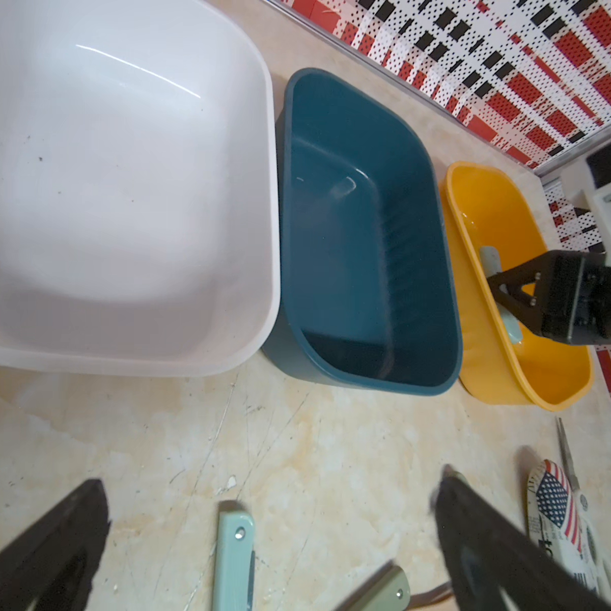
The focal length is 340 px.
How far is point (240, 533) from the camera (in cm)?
20.4
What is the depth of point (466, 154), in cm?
52.7
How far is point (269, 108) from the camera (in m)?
0.24
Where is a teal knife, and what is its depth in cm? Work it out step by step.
Pixel: (233, 556)
Opposite edges: (215, 554), (255, 557)
Size in pixels = sqrt((255 - 215)^2 + (557 - 554)^2) = 40 px
Real size: about 2.4 cm
Depth = focal length * real size / size in pixels = 340 * 2.4 / 40 = 20.4 cm
